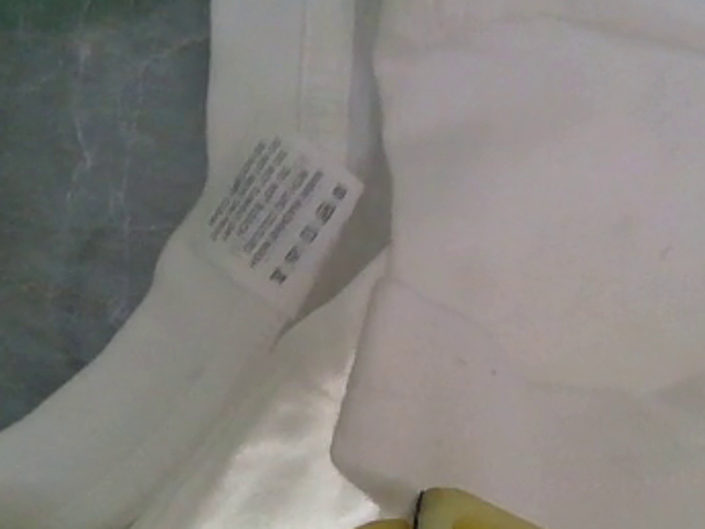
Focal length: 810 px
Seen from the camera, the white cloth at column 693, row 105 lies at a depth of 17 centimetres.
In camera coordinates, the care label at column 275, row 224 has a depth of 16 centimetres.
